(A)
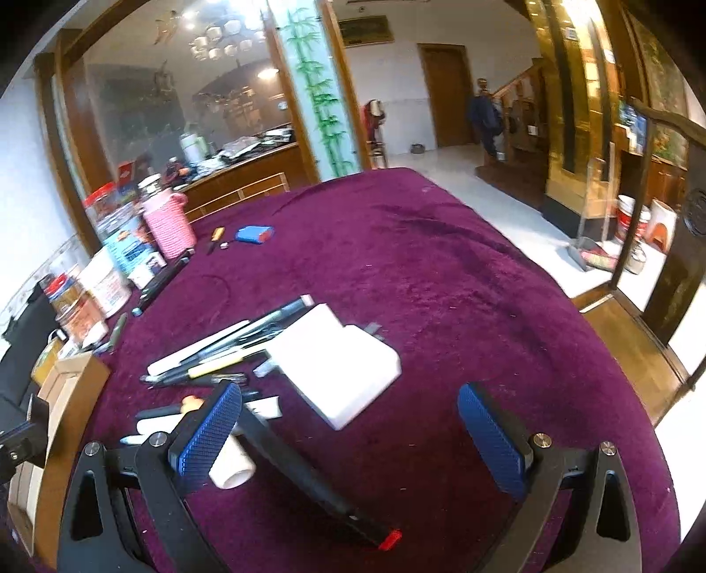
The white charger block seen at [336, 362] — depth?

16.5 cm

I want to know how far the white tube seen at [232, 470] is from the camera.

12.4 cm

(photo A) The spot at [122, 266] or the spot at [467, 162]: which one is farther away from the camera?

the spot at [467, 162]

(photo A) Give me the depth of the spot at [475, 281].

22.9 cm

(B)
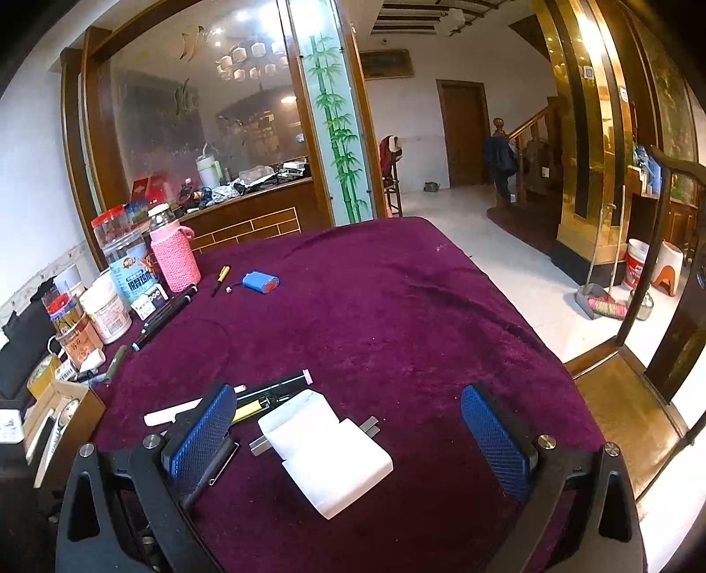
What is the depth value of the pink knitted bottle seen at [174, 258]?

45.1 cm

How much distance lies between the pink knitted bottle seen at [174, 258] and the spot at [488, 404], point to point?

55.2 cm

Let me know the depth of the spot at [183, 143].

103.5 cm

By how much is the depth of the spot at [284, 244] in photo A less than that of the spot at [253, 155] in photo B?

74.0 cm

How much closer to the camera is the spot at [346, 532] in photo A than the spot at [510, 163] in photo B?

208.9 cm

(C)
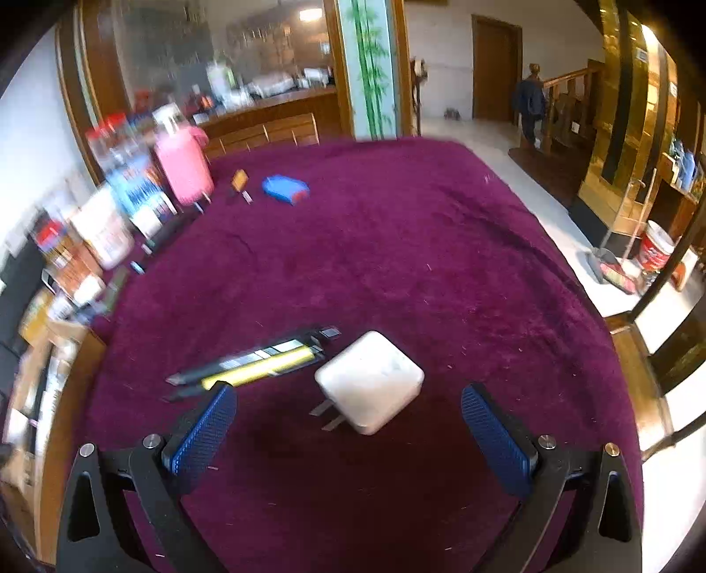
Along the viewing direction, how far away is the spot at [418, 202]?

31.1 cm

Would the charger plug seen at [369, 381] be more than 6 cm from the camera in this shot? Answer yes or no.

yes

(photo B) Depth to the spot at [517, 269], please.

174.2 cm

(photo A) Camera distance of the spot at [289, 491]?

12.9 cm

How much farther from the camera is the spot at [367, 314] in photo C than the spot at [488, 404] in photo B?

12.4 cm

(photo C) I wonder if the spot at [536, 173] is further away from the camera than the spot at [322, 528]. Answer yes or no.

yes

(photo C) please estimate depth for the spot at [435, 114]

333.8 cm

